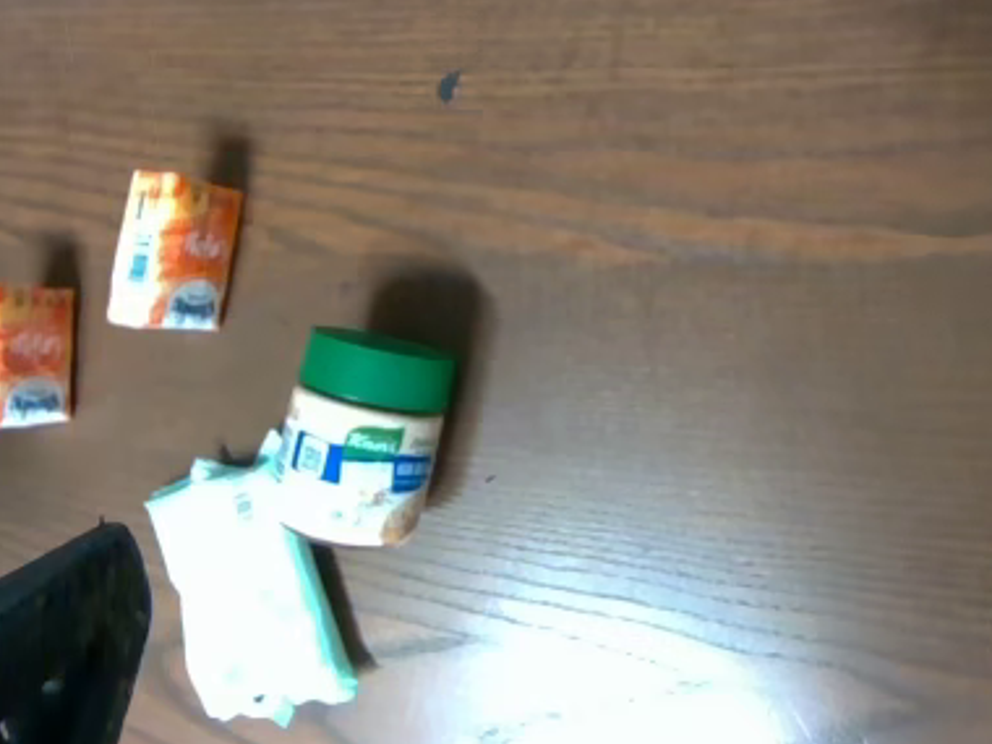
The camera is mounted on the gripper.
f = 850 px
[request] If every pixel's x is replaced by image width minus x, does the packet @ (176, 251) then sit to the left or right of the green-lidded jar? Format: JSON
[reply] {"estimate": "right"}
[request] Working left-to-right across the frame, which of the green-lidded jar and the packet @ (176, 251) gets handled last, the packet @ (176, 251) or the green-lidded jar? Format: JSON
[reply] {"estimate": "the green-lidded jar"}
[request] If the photo is revealed on screen with a downward wipe, which of the green-lidded jar or the packet @ (176, 251) shows up first? Format: JSON
[reply] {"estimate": "the packet"}
